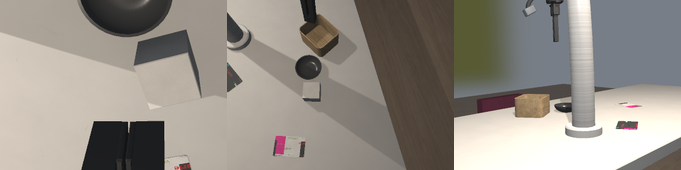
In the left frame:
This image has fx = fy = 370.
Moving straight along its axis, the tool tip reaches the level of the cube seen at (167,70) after 0.181 meters.
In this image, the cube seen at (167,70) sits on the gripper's right.
